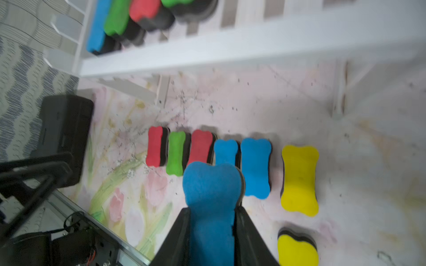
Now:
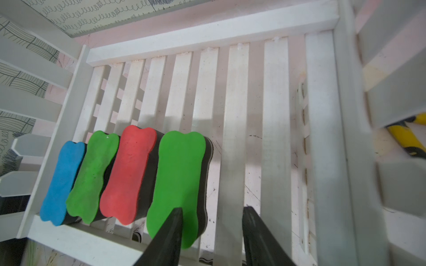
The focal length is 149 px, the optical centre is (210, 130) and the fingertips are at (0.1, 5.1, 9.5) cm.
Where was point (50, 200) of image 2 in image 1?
[92, 35]
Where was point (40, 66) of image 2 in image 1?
out of view
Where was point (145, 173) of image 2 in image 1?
out of view
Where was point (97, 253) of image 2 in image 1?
[129, 59]
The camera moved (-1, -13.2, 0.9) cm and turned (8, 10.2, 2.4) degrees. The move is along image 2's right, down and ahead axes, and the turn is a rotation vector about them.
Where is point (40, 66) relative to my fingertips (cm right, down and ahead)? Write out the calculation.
In image 1: out of view, so can't triangulate
Estimated depth ≈ 15.9 cm
Right of the camera ≈ -18.2 cm
Down from the camera ≈ -6.3 cm
From the fingertips = (right, down, depth) - fingertips = (-18.2, -6.3, 15.9) - (0.1, 5.1, 9.5) = (-18.3, -11.4, 6.4) cm
If I closed now, would that point be between the fingertips? no
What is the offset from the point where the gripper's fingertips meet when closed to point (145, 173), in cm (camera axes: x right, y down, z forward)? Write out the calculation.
In image 1: out of view, so can't triangulate
Estimated depth ≈ 11.6 cm
Right of the camera ≈ -5.1 cm
Down from the camera ≈ 3.1 cm
From the fingertips = (right, down, depth) - fingertips = (-5.1, 3.1, 11.6) - (0.1, 5.1, 9.5) = (-5.2, -2.0, 2.1) cm
If I closed now, would that point be between the fingertips? no
